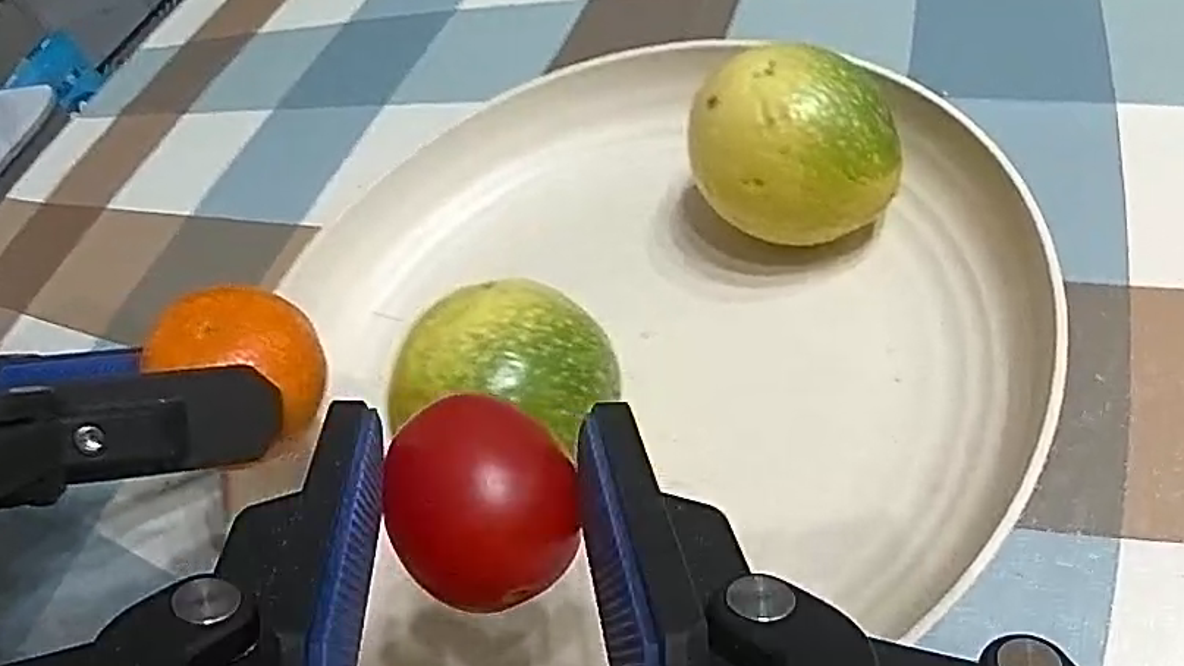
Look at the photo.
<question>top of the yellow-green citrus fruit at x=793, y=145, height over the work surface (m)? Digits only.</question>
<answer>0.050</answer>
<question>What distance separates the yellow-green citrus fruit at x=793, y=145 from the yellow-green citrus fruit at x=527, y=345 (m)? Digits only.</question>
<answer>0.075</answer>
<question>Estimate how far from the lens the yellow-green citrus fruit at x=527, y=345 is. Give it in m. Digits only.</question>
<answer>0.171</answer>
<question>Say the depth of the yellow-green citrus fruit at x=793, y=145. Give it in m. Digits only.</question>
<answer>0.191</answer>
